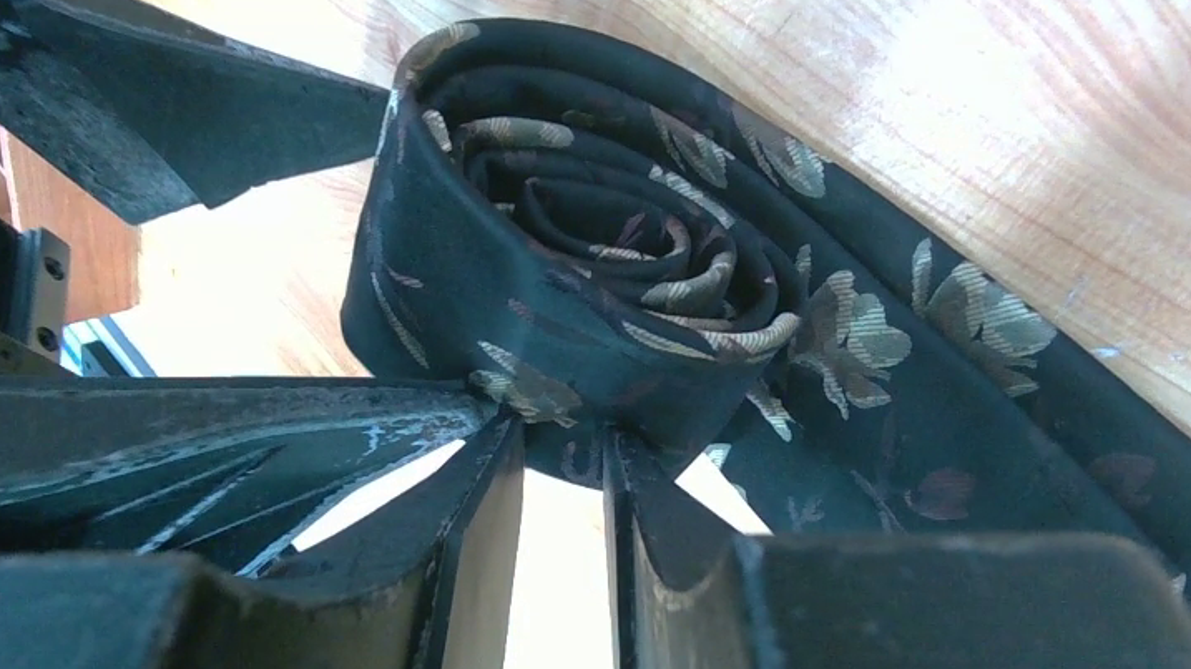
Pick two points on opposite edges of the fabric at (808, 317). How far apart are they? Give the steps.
Actual size: about 13.8 cm
Opposite edges: (367, 199), (1155, 411)
Size in the image = sqrt((1155 - 367)^2 + (411 - 199)^2) = 816 px
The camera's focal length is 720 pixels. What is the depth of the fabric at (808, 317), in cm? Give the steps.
Depth = focal length * actual size / size in the image = 720 * 13.8 / 816 = 12.2 cm
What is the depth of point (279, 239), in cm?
27.4
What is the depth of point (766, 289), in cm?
13.1
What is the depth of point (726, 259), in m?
0.130
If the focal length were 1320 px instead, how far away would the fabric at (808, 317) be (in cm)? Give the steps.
Depth = focal length * actual size / size in the image = 1320 * 13.8 / 816 = 22.3 cm
